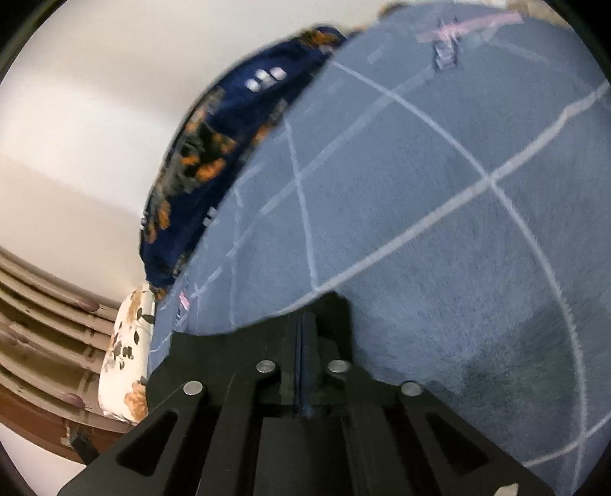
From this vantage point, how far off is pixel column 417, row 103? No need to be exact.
132mm
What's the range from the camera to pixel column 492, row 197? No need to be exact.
82mm
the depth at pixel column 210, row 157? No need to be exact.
361mm
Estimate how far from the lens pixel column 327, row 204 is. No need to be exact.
177mm
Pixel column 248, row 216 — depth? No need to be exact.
289mm
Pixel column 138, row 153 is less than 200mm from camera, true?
no
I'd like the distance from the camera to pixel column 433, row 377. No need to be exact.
81mm
